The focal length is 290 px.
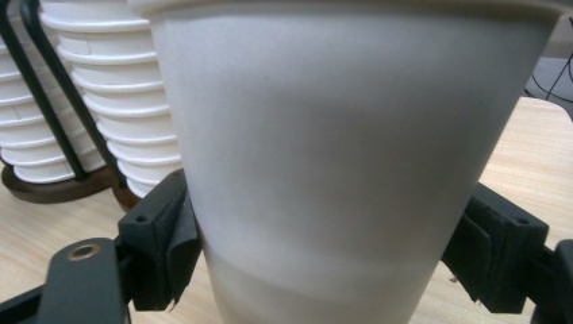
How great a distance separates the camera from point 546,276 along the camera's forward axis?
0.204ft

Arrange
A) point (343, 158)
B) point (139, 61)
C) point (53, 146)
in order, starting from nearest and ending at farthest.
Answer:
point (343, 158) → point (139, 61) → point (53, 146)

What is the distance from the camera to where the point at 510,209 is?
0.231 feet

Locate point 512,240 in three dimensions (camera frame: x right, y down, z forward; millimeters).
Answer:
(50, 18, 65)

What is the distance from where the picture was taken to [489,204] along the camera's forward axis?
73mm

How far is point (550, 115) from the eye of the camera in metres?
0.277

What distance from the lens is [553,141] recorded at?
24.4 centimetres

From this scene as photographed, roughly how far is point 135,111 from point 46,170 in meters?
0.114

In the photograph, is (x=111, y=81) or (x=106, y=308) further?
(x=111, y=81)

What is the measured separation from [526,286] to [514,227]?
0.015 meters

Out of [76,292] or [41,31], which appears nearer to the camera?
[76,292]

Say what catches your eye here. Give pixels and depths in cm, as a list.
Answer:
- cup [338, 168]: 4.3 cm

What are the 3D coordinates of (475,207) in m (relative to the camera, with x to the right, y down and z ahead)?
(0.049, 0.012, 0.075)

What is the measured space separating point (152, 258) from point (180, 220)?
13 mm

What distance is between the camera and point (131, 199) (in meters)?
0.196

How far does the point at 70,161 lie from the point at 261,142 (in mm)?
215

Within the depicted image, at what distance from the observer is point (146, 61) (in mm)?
133

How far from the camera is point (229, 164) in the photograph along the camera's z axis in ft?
0.163
